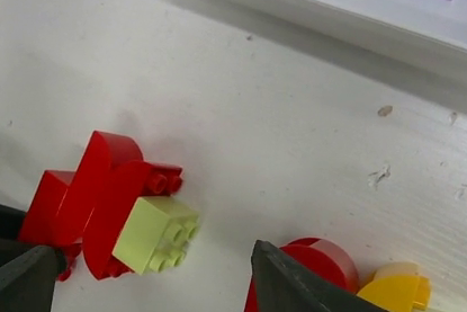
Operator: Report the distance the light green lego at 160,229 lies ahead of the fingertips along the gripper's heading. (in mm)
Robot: 35 millimeters
